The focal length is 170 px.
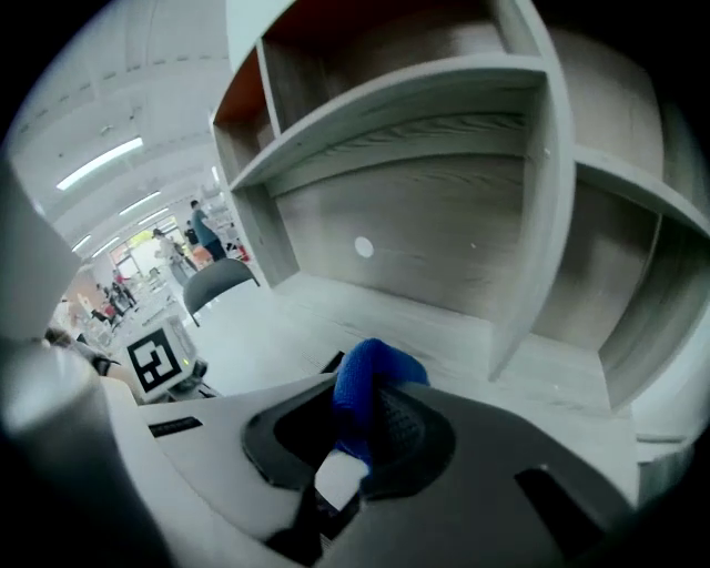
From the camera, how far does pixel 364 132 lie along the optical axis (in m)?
0.213

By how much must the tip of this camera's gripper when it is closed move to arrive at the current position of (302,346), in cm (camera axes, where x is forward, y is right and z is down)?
(21.2, -9.7, 6.7)

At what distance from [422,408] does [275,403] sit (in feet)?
0.221

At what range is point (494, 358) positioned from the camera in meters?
0.201

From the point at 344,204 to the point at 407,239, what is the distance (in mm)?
163

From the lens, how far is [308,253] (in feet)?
1.753

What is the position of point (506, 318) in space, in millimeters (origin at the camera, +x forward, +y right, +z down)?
(212, 247, 52)

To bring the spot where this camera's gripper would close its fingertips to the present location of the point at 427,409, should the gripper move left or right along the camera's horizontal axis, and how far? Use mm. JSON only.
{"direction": "right", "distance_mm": 40}

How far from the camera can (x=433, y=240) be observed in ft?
0.914

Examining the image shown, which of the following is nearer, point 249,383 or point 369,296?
point 249,383

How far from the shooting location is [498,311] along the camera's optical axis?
0.799 ft

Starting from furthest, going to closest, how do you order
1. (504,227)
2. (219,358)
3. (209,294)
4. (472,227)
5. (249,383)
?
(209,294), (219,358), (249,383), (472,227), (504,227)

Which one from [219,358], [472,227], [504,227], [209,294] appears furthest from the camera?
[209,294]

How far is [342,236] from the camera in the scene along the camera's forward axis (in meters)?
0.412

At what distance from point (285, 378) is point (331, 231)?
0.355m

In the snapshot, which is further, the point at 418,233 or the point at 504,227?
the point at 418,233

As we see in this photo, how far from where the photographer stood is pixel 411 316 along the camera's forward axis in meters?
0.332

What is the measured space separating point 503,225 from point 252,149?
0.647 meters

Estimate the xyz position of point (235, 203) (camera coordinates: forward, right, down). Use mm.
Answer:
(393, -341, -241)

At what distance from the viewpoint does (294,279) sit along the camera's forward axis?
1.882 feet

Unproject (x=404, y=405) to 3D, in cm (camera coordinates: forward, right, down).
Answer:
(6.8, 2.4, 5.6)

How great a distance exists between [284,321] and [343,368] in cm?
34.4

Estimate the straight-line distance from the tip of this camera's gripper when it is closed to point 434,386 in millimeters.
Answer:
184

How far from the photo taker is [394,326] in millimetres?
320

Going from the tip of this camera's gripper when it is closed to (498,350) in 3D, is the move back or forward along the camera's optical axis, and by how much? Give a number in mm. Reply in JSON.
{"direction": "forward", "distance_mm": 93}

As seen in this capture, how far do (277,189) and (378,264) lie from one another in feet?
1.229

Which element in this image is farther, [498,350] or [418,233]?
[418,233]
